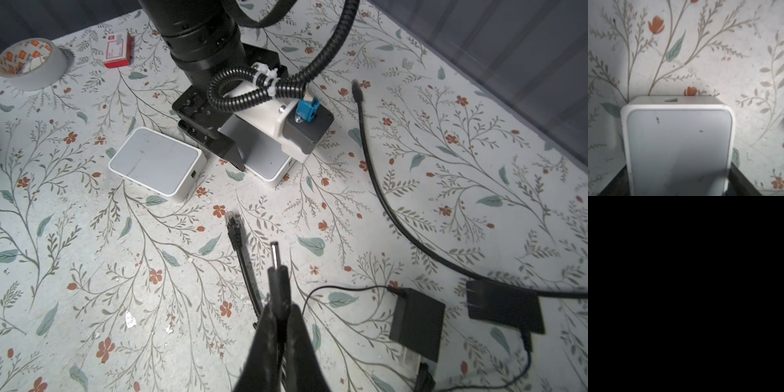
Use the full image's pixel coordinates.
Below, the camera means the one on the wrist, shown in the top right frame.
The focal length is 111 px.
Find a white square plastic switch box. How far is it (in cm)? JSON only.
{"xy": [678, 145], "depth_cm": 7.1}
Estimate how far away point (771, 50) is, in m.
0.08
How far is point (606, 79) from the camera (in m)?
0.09
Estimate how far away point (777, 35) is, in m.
0.08
